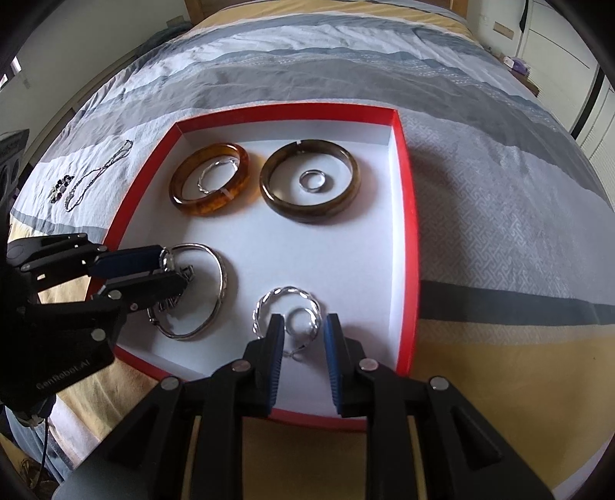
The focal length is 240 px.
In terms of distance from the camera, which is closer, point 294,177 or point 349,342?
point 349,342

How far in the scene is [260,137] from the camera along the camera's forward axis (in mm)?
186

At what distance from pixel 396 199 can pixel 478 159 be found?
0.11 metres

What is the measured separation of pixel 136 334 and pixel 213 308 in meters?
0.07

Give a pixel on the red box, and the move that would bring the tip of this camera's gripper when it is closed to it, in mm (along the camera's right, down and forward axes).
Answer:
(408,231), offset (51, -50, -19)

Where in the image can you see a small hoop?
(304, 323)

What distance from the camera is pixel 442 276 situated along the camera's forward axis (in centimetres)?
12.6

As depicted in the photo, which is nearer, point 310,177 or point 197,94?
point 310,177

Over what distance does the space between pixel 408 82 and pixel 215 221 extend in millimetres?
295

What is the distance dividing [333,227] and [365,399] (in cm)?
10.8

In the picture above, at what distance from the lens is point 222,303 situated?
0.14 m

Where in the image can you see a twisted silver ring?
(286, 294)

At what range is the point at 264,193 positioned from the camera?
0.518 ft

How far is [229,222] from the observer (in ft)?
0.53

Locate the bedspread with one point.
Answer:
[500,185]

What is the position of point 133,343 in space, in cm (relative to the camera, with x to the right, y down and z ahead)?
(-12.5, 6.2, 13.2)

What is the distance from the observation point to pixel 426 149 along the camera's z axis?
165 mm

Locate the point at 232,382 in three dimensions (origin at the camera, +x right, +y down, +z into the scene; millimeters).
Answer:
(-24, 40, 68)

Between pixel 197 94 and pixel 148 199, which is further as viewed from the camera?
pixel 197 94

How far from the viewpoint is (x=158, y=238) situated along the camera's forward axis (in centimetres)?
16.5

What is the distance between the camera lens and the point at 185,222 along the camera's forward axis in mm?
167
